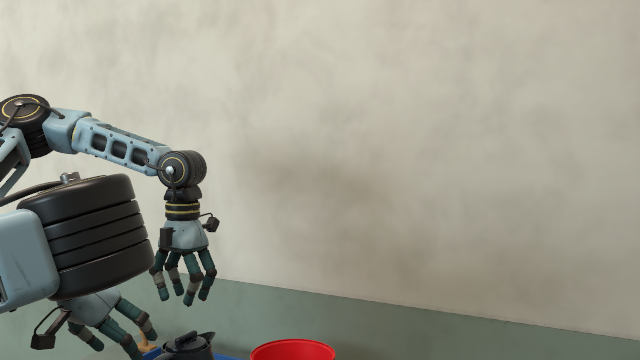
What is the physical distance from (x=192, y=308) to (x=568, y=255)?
102.7cm

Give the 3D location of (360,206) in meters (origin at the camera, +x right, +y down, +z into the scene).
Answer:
(0.098, 0.064, 1.333)

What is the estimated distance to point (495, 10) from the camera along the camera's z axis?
115.5 centimetres

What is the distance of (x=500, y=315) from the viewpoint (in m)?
1.192

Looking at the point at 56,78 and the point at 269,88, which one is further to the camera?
the point at 56,78

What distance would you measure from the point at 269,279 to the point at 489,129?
0.690 metres

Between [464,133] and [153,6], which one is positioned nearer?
[464,133]

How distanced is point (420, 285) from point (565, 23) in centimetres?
63.6

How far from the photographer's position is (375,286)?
1.329m

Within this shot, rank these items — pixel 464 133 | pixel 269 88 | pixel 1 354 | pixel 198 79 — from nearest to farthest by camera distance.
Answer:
pixel 464 133 → pixel 269 88 → pixel 198 79 → pixel 1 354

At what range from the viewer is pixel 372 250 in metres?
1.326

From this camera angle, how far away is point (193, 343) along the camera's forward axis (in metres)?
0.973

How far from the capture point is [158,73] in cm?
161.3

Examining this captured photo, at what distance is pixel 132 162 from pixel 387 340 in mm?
734

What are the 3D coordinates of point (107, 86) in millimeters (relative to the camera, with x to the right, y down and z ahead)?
(-662, -291, 1717)

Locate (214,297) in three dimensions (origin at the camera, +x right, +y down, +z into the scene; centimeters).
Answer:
(-29.9, 33.3, 156.5)

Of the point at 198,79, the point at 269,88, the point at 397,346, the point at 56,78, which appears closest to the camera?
the point at 397,346

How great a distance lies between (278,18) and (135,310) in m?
0.869

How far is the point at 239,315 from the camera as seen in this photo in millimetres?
1526

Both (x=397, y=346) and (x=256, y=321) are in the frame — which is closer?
(x=397, y=346)

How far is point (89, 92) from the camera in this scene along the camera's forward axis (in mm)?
1757

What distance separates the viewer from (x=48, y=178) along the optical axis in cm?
188.3

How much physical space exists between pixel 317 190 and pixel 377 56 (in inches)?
14.13
